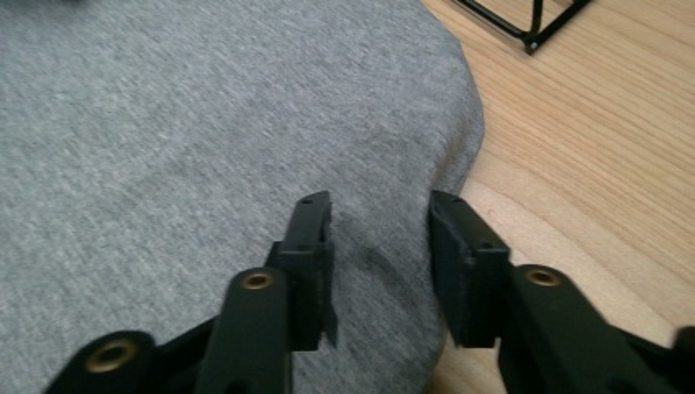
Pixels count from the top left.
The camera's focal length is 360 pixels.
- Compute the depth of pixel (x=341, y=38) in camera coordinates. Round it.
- 13 cm
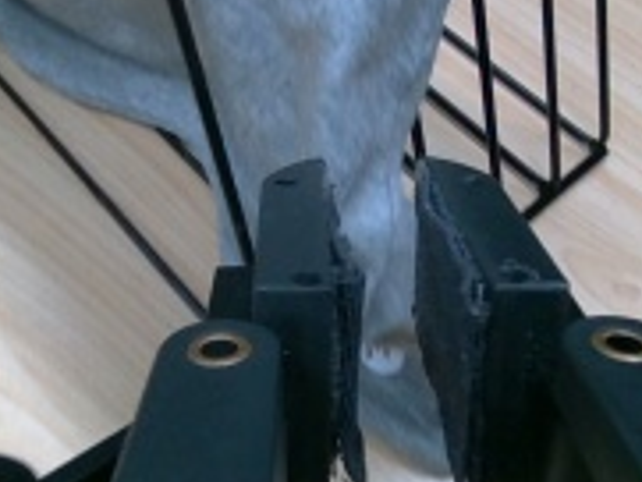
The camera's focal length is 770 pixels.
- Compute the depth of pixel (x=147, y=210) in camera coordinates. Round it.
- 25 cm
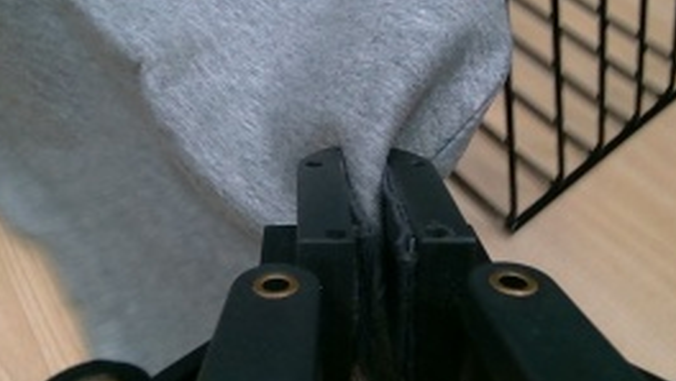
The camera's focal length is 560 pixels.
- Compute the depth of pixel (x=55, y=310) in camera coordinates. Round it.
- 21 cm
